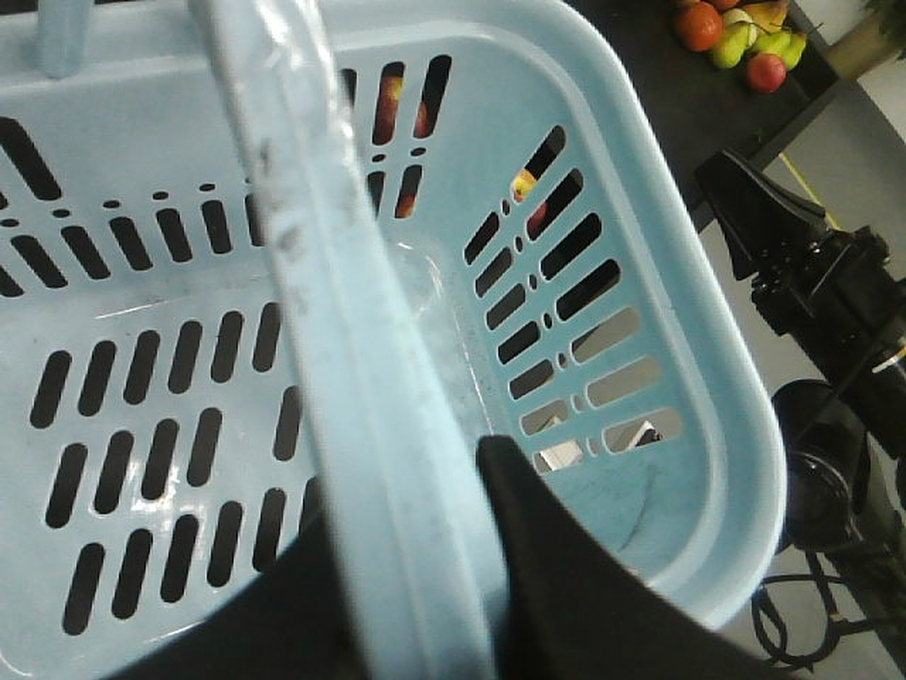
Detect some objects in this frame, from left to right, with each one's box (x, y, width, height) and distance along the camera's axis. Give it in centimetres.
red apple: [374, 76, 56, 68], 25.5 cm
red apple: [395, 194, 21, 24], 32.8 cm
red apple: [512, 169, 34, 70], 30.0 cm

